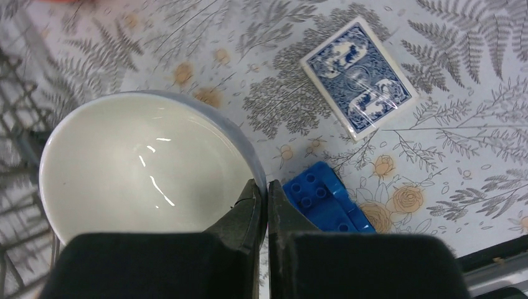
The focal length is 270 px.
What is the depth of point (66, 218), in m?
0.146
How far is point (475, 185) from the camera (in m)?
0.245
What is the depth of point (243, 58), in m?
0.267
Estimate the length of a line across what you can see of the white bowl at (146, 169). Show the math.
True span ≈ 10.8 cm
Edge pixels: (39, 173), (254, 153)
Span in pixels = √((254 - 39)² + (173 - 153)²) = 216 px
